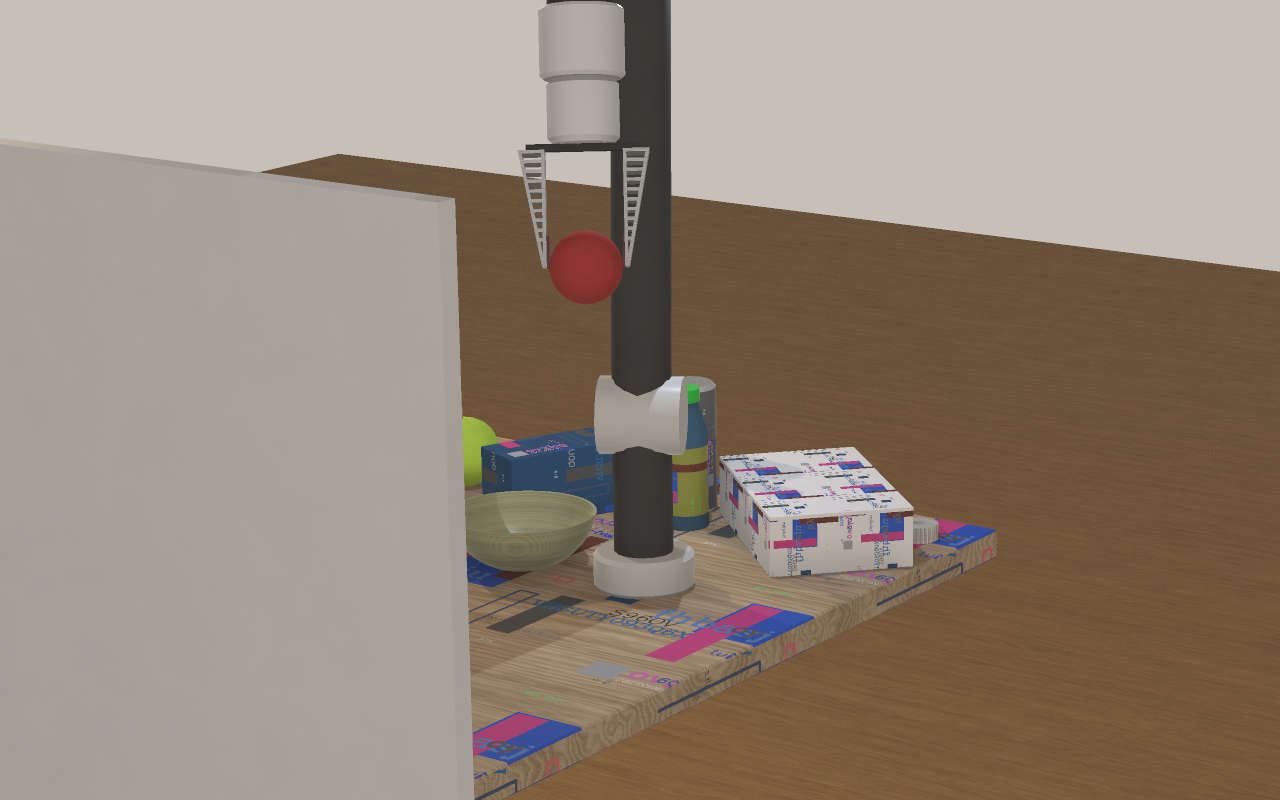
I want to know how far the bowl at column 526, row 528 is from the camera. Answer in feet. No need to be exact.
Answer:
10
Depth estimate for the box at column 815, row 512, please. Answer in feet. No need to be exact.
Answer:
10
Tell me the distance from the viewpoint to the surface at column 625, row 325. Answer in feet. No need to be exact.
Answer:
10
Which sits in front relative to the camera, the surface at column 431, row 345 or the surface at column 615, row 236?
Answer:
surface at column 431, row 345
What's the depth to the surface at column 774, row 513, in feet? No need to be exact.
Answer:
10
distance camera the surface at column 185, row 627
Answer in feet. No need to be exact.
Answer:
9
If I drew a straight line from the surface at column 681, row 270 to the box at column 815, row 512, how long would it be, in feet? No need to be exact.
Answer:
16
